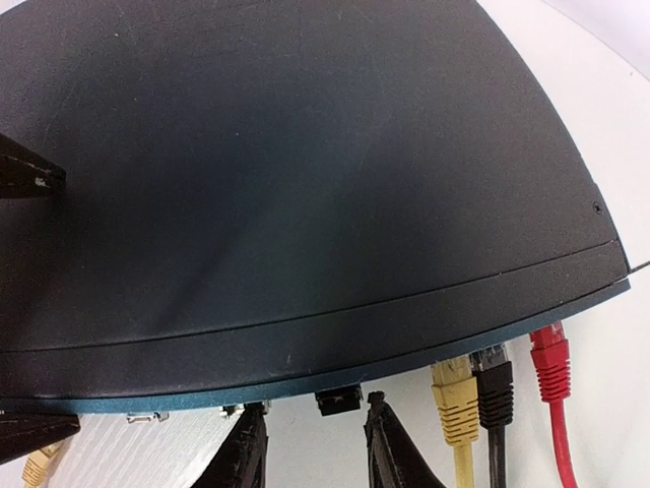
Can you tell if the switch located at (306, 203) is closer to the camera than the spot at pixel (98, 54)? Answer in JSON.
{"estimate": true}
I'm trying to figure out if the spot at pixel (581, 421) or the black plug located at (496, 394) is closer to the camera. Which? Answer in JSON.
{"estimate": "black plug located at (496, 394)"}
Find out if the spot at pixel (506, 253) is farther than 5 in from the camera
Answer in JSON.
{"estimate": false}
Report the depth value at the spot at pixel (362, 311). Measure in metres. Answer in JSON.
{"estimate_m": 0.094}
